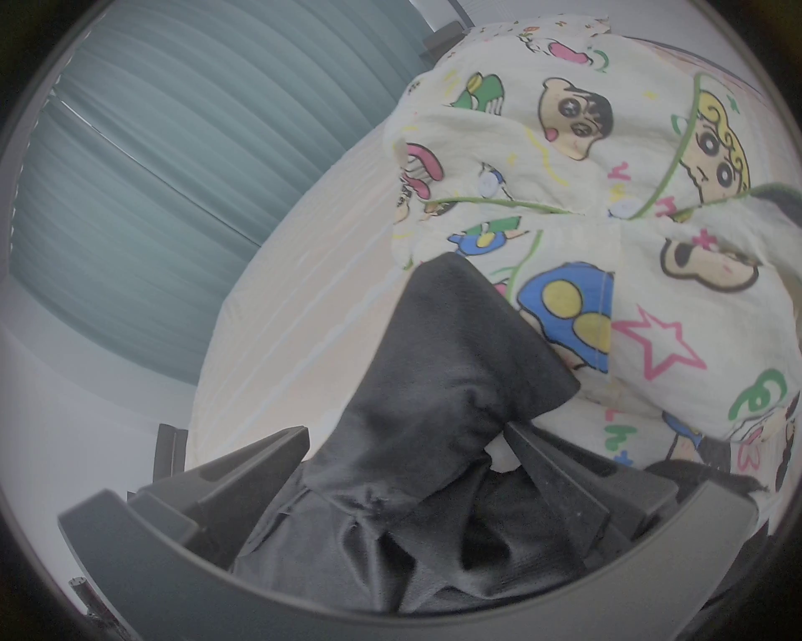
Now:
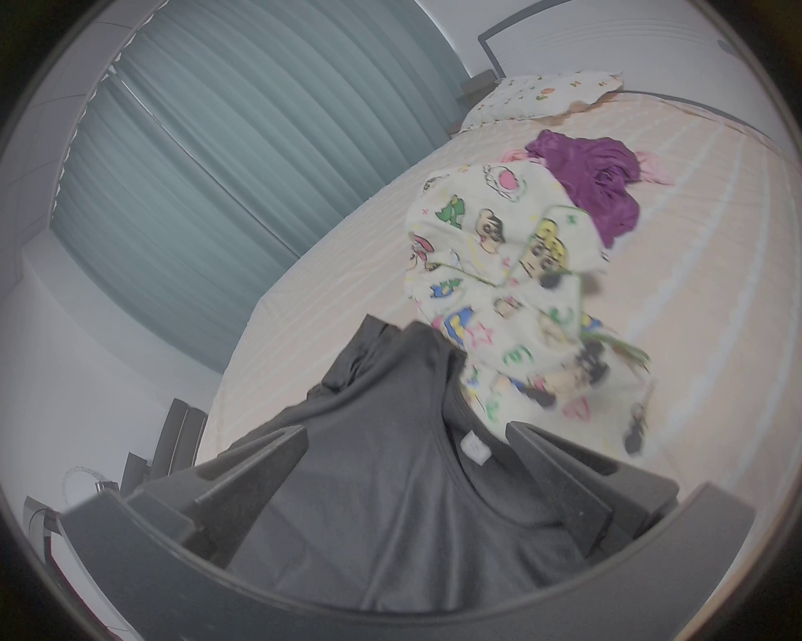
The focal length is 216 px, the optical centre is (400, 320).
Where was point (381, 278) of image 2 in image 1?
[354, 248]
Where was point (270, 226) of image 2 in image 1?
[226, 218]
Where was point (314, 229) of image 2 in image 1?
[275, 214]
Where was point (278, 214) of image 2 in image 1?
[233, 203]
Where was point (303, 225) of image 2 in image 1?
[264, 212]
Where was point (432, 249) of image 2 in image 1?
[442, 173]
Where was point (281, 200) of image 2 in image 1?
[234, 186]
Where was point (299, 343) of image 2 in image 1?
[257, 355]
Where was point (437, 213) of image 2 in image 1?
[447, 105]
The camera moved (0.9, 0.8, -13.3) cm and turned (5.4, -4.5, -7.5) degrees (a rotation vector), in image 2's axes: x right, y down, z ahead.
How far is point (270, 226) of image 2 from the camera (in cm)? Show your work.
In image 1: (226, 218)
Lens distortion: too large to triangulate
Depth by eye ≈ 124.3 cm
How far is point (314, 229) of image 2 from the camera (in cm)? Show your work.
In image 1: (275, 214)
Lens distortion: too large to triangulate
Depth by eye ≈ 134.4 cm
